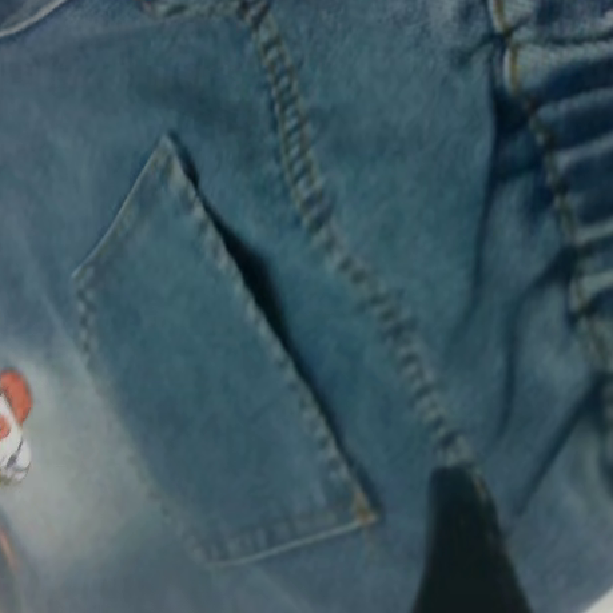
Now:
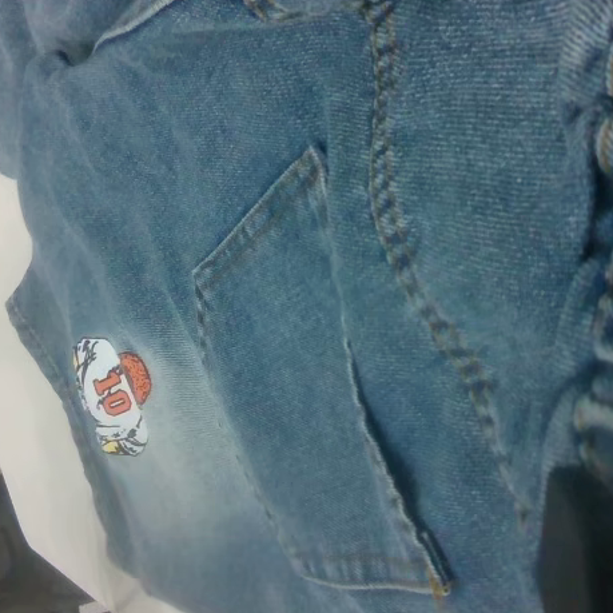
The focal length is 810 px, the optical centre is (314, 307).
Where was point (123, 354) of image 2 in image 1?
[1, 373]
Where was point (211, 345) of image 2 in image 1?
[96, 346]
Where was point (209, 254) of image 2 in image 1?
[89, 254]
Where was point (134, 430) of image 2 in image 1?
[14, 456]
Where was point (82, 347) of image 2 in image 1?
out of view
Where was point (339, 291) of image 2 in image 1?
[223, 265]
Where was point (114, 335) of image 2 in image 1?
out of view
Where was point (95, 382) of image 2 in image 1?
out of view
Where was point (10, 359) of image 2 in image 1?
out of view
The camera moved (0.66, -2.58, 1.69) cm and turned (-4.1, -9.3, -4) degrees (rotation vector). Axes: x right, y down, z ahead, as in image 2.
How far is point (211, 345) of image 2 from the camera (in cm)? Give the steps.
Same point in image 1: (96, 346)
Lens distortion: small
Corrected for the turn = (96, 346) rotated by (4.1, 9.3, 4) degrees = (232, 277)
Parallax in y = 277 - 345 = -68 px
Pixels from centre = 277 - 307 = -30 px
Depth = (focal length × move down - pixels from centre × move ahead) / parallax = (810 × (-2.58) - (-30) × 1.69) / (-68) = (-2089.8 - (-50.7)) / (-68) = -2039.1 / (-68) = 30.0 cm
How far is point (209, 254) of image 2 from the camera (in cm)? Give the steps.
Same point in image 1: (89, 254)
Lens distortion: small
Corrected for the turn = (89, 254) rotated by (4.1, 9.3, 4) degrees = (231, 187)
Parallax in y = 187 - 254 = -67 px
Pixels from centre = 187 - 307 = -120 px
Depth = (focal length × move down - pixels from centre × move ahead) / parallax = (810 × (-2.58) - (-120) × 1.69) / (-67) = (-2089.8 - (-202.8)) / (-67) = -1887 / (-67) = 28.2 cm
